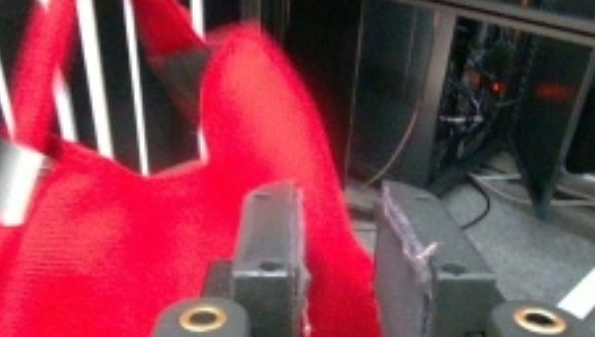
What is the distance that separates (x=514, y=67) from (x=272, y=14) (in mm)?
914

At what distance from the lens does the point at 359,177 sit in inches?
73.65

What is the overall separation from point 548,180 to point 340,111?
25.67 inches

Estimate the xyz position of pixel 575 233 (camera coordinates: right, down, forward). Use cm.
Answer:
(89.7, 21.1, 186.3)

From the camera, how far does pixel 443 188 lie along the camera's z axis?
6.465 ft

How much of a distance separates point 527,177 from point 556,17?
0.96m

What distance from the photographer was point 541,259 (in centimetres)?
173.3

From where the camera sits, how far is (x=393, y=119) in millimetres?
1782

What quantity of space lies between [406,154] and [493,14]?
2.459 feet

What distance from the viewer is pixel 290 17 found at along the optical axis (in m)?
1.67

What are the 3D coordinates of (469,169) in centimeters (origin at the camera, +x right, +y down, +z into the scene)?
(62.4, 0.7, 210.0)

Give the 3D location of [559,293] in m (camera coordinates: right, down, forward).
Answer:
(0.731, 0.351, 1.598)

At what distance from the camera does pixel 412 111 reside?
1.78 m

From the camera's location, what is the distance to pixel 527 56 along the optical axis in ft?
6.56

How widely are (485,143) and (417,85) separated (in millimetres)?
504

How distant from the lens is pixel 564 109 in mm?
1637

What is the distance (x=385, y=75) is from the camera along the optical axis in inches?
66.50
